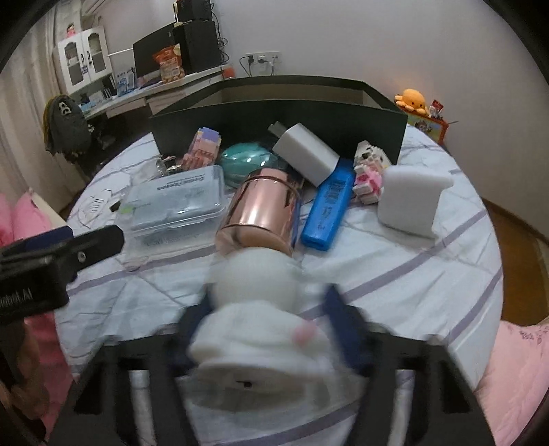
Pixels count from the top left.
What's the camera depth reading for the orange plush at x=412, y=98? Report lengths in cm. Answer in JSON.
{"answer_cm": 75.5}
Depth of the teal round case at x=244, y=161 minus depth of the white plush toy at x=261, y=329? Report lengths in cm. Answer in JSON.
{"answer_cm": 10.7}
Estimate how far from the lens the floss box at x=175, y=206 is. Report lengths in cm. Answer in JSON.
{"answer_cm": 13.4}
i need the depth for the blue case at x=329, y=209
Report lengths in cm. Answer in JSON.
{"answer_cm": 14.4}
Ranking point x=123, y=89 and the rose-gold cup at x=261, y=216 by distance from the camera, which comes out farther? Answer in JSON.
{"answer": "point x=123, y=89"}
Given point x=216, y=126 and the white charger at x=305, y=154, return the one farther from the camera. Answer in JSON.
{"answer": "point x=216, y=126"}
What's the distance to point x=251, y=258 from the camera position? Report lengths in cm. Answer in JSON.
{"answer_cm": 9.5}
